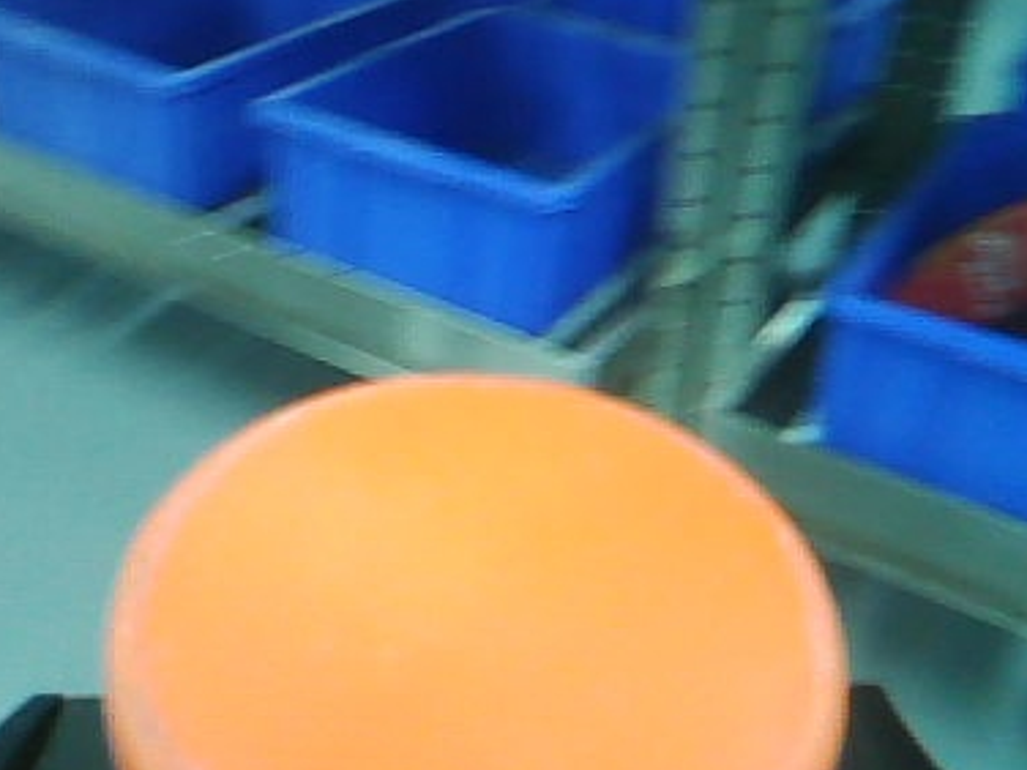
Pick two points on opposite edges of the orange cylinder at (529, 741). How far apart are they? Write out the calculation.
Actual size ≈ 4.6 cm
Edges: (110, 741), (842, 741)
Size in pixels = 842 - 110 = 732 px
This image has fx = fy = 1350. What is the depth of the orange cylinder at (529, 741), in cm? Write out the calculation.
Depth = focal length * actual size / size in pixels = 1350 * 4.6 / 732 = 8.5 cm
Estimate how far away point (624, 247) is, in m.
1.362
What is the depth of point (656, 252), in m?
1.398
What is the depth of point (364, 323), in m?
1.348
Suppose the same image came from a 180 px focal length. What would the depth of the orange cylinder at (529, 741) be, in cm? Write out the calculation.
Depth = focal length * actual size / size in pixels = 180 * 4.6 / 732 = 1.1 cm
